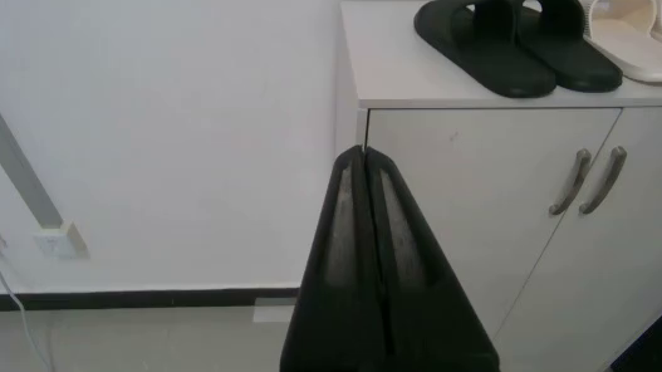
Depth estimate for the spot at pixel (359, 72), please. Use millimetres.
358

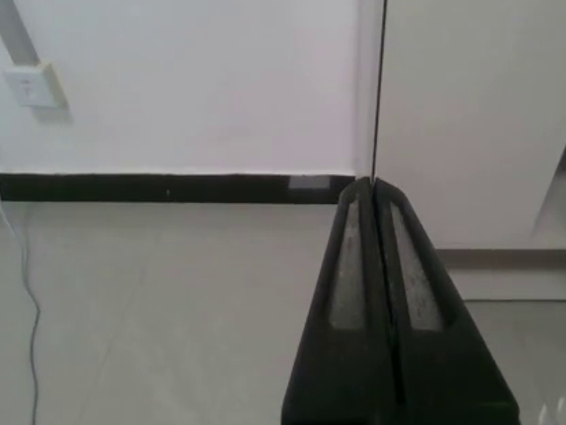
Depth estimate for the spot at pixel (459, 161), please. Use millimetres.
500

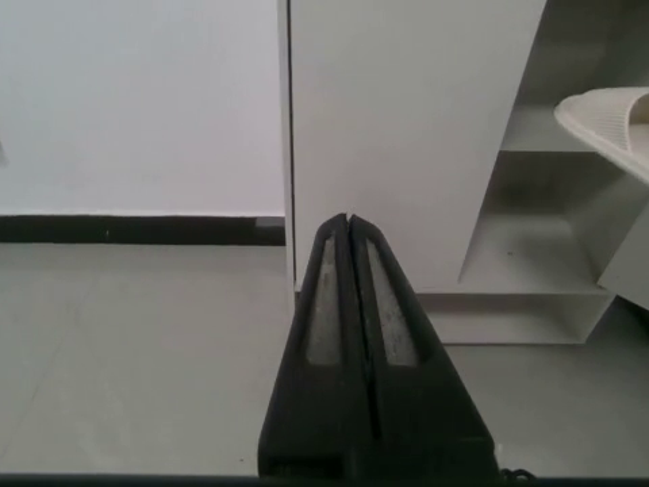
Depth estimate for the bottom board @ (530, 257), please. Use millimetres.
658

